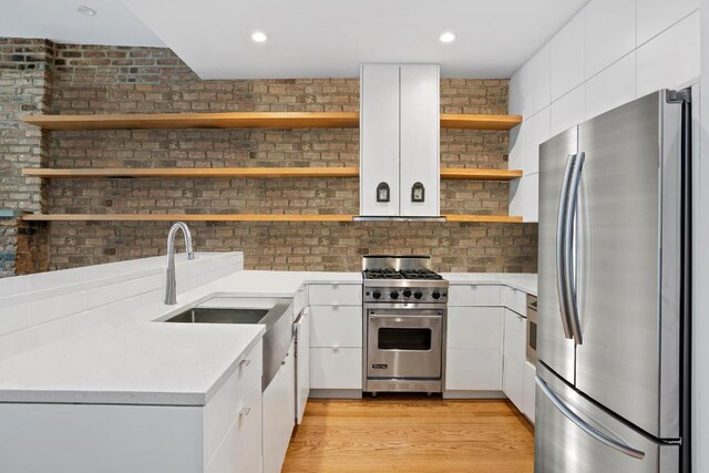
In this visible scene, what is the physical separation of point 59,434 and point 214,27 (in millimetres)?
2699

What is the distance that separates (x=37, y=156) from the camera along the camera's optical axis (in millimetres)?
3648

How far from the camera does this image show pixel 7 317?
1.11 m

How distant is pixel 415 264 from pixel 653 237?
2.52 metres

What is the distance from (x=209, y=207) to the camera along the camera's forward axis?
12.3 ft

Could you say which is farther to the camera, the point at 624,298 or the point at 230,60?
the point at 230,60

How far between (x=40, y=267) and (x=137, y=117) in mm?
1692

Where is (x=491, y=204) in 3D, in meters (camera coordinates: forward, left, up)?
(3.76, -1.28, 0.30)

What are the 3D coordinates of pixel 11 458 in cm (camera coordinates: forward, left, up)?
(87, 75, -48)

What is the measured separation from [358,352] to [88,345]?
2172mm

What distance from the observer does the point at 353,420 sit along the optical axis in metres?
2.80

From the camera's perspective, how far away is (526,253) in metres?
3.72

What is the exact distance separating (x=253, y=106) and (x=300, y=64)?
64 cm

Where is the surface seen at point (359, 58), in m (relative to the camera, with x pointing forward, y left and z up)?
(3.27, -0.04, 1.45)

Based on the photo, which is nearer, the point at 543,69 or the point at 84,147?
the point at 543,69

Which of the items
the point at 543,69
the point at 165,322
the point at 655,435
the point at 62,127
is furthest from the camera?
the point at 62,127

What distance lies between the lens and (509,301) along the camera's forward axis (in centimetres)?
305

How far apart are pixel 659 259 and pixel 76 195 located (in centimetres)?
434

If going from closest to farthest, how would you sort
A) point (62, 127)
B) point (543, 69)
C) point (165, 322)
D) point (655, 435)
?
point (655, 435) → point (165, 322) → point (543, 69) → point (62, 127)

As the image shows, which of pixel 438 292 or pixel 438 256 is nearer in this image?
pixel 438 292

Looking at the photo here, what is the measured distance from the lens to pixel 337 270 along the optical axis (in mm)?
3729

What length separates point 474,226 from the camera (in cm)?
373

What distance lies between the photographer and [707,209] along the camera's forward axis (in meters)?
1.10
